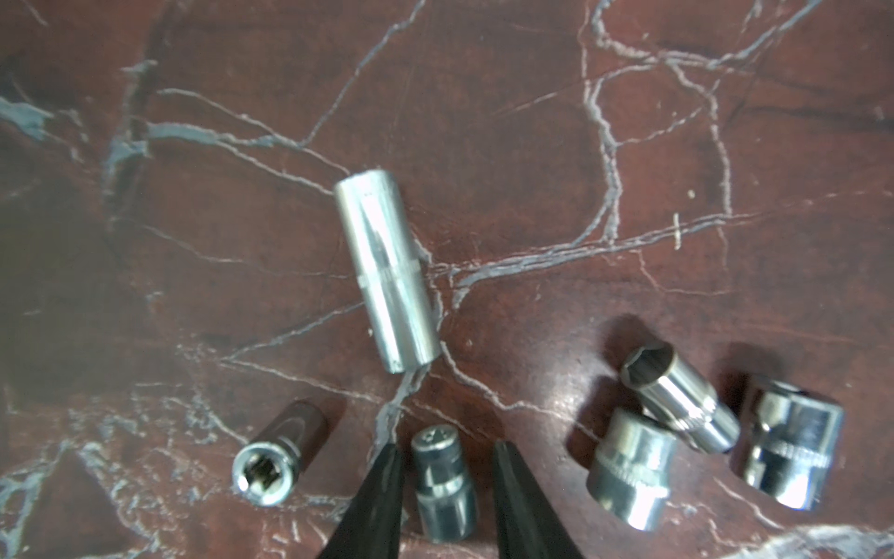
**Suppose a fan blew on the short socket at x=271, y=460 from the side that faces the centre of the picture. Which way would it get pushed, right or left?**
Left

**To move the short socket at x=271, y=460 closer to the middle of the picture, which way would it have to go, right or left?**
Right

